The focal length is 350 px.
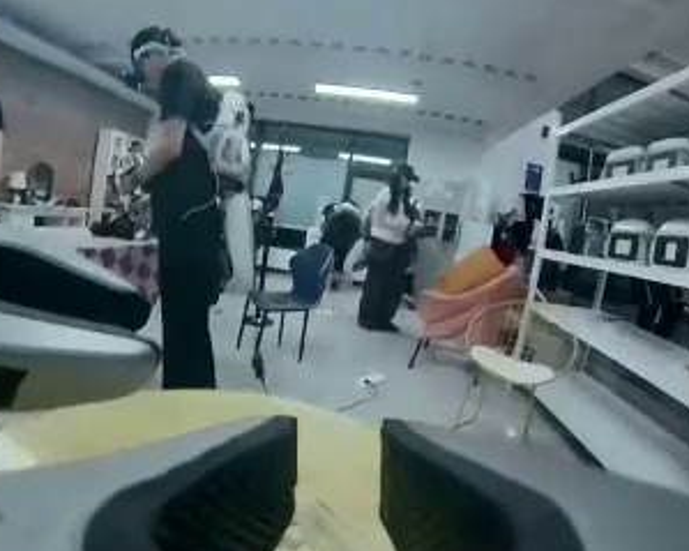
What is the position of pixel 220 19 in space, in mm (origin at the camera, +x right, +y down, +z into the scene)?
(-1258, -2570, 2841)

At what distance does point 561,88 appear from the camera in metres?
3.15

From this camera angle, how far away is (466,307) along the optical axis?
2.46 meters

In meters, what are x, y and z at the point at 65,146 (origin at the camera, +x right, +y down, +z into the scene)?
(-3.642, -1.623, 3.571)

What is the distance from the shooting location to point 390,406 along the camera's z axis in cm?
208.1

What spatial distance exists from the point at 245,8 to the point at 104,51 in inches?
94.65

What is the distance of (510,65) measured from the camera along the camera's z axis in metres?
3.00

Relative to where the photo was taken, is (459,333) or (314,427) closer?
(314,427)

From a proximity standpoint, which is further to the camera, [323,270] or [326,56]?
[326,56]

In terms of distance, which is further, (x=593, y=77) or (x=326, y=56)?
(x=326, y=56)

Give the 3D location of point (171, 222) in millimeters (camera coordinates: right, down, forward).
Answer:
(-635, -188, 1179)

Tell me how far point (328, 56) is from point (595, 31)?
2716 mm

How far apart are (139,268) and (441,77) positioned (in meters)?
3.75

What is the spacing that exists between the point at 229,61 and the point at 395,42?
7.080ft

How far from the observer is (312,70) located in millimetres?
3882

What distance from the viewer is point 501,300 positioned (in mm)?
2382

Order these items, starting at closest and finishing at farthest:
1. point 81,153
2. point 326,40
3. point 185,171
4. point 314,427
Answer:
point 314,427, point 185,171, point 326,40, point 81,153

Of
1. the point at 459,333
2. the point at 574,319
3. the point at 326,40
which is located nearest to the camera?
the point at 574,319

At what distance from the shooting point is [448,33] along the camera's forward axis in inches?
105.66

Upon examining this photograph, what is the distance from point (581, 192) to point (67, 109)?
5.53m

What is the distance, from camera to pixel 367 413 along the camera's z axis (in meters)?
1.98

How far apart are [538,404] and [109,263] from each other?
264.4 centimetres

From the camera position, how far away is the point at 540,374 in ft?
4.90
